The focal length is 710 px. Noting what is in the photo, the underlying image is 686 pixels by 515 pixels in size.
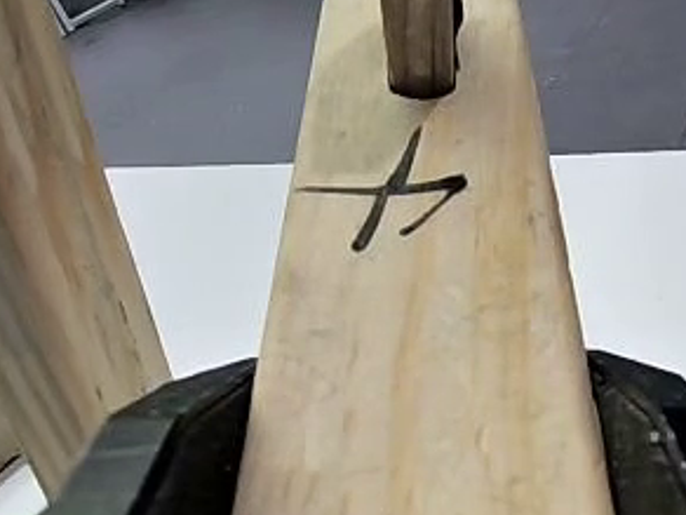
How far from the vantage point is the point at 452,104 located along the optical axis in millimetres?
123

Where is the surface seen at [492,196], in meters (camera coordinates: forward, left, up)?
(0.108, -0.023, 0.009)

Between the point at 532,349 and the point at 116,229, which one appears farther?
the point at 116,229

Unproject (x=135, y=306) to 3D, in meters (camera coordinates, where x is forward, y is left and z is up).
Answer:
(0.140, 0.040, -0.010)

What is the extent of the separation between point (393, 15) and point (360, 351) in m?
0.06

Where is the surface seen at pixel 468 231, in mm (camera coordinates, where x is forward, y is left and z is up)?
(104, -19, 4)

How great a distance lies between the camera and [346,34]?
0.14 meters

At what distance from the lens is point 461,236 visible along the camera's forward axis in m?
0.10

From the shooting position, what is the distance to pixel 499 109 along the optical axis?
0.12 m

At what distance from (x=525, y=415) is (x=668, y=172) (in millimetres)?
332

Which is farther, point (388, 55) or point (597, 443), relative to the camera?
point (388, 55)

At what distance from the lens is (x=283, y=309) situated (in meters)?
0.10

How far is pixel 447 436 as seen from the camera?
0.08 metres

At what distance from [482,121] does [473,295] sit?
0.04 meters

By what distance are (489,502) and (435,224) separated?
44mm

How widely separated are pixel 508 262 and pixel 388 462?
0.04m

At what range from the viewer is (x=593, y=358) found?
93mm

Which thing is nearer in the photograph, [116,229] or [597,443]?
[597,443]

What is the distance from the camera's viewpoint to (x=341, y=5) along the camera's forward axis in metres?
0.14

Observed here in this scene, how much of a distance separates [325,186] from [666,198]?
29.1 cm

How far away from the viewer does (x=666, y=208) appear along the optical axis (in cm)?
34.8
